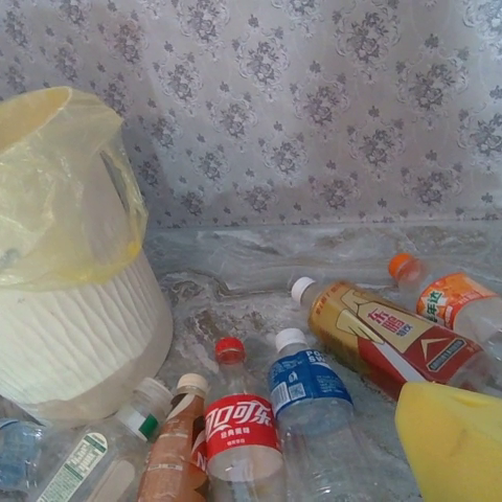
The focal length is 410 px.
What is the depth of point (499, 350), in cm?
31.8
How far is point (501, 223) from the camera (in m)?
0.47
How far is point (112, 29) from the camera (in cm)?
53.2
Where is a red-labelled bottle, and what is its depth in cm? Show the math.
Location: (245, 465)
Opposite edges: (206, 423), (273, 417)
Size in pixels = √((273 - 206)² + (423 - 417)²) = 67 px
Real size ≈ 5.6 cm
Depth = focal length · real size / size in pixels = 410 · 5.6 / 67 = 34.3 cm
